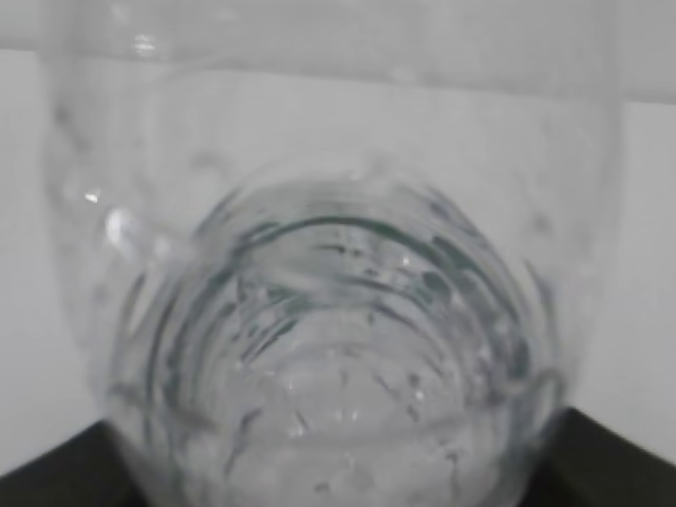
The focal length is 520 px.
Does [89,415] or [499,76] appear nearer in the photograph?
[89,415]

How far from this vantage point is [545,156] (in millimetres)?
361

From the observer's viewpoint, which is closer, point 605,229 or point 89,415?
point 89,415

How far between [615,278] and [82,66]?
18.06 inches

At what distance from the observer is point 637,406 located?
20.9cm

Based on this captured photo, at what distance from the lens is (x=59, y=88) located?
1.444 feet

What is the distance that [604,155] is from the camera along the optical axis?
1.174ft

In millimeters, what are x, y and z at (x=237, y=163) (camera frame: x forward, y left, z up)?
(356, 71, 49)

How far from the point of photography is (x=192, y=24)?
45.1cm

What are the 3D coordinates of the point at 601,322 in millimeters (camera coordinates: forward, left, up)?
(244, -122, -41)

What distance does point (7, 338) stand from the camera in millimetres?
239

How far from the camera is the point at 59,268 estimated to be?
0.923 ft

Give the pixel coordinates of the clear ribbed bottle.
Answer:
(329, 316)

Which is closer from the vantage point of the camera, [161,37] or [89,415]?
[89,415]

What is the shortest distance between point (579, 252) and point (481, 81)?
0.671 ft

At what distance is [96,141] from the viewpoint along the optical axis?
379 millimetres

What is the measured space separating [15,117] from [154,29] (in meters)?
0.138

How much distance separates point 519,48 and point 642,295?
237mm
